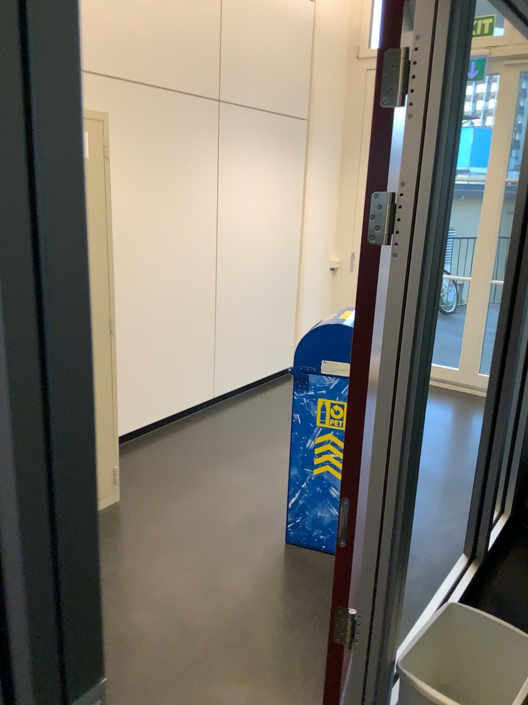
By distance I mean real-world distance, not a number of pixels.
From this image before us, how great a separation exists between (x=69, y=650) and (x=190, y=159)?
3.44 m

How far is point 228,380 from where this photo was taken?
4562 mm

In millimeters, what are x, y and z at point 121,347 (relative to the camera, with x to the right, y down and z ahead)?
(-787, 12, 3246)

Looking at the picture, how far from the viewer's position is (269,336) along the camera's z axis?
492cm

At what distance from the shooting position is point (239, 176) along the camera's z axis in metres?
4.16

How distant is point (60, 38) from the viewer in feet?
1.63

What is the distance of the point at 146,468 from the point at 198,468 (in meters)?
0.30

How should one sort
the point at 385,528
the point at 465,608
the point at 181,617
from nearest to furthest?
the point at 385,528 < the point at 465,608 < the point at 181,617

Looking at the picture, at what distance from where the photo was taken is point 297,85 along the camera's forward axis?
4508mm

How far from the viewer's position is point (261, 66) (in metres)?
4.13

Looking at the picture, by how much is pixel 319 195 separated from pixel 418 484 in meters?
2.64

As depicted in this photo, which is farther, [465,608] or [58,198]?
[465,608]

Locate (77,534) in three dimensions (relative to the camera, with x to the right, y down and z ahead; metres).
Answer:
(-0.19, 0.20, 0.61)

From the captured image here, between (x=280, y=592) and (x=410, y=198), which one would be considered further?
(x=280, y=592)

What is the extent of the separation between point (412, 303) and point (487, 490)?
1389 millimetres

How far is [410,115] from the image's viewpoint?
1.27 m

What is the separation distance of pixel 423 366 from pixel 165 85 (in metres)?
2.74

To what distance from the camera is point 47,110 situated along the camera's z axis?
0.48 m

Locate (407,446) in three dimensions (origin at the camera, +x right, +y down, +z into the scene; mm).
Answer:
(346, 243, 1407)

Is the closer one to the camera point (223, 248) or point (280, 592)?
point (280, 592)

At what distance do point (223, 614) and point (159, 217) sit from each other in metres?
2.30

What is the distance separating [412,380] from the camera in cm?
140

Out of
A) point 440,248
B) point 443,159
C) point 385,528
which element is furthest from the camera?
point 385,528
